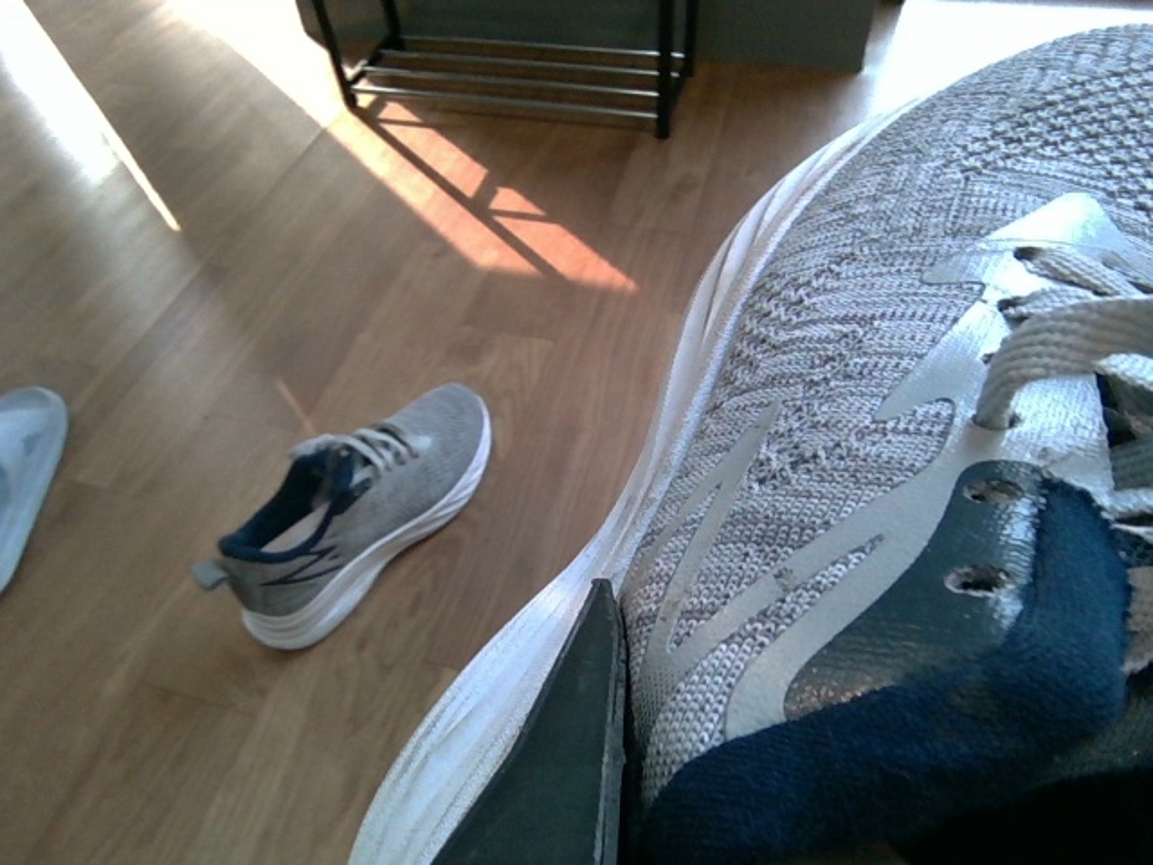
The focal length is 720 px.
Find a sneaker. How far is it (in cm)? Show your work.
Position in the image: (363, 494)
Edge pixels: (243, 605), (471, 391)
Size in pixels = sqrt((471 - 243)**2 + (605 - 391)**2) = 313 px
True size ~ 25.4 cm
Depth = focal length * true size / size in pixels = 720 * 25.4 / 313 = 58.4 cm
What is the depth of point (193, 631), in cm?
55.4
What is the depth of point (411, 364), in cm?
70.0
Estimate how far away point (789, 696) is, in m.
0.064
